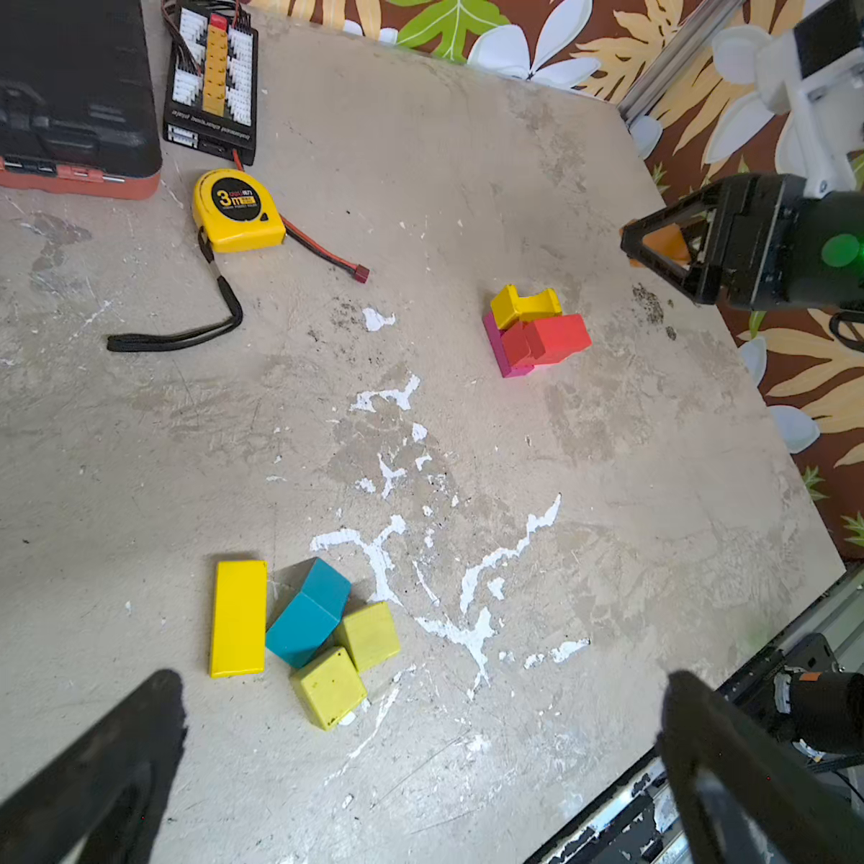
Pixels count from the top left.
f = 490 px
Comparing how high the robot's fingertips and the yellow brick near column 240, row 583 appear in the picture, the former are lower.
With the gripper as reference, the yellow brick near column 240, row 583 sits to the left.
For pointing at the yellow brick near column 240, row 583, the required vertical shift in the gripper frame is down.
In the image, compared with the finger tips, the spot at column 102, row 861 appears lower.
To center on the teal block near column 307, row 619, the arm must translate left.
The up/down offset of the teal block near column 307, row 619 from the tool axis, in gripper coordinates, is 13.7 cm down.
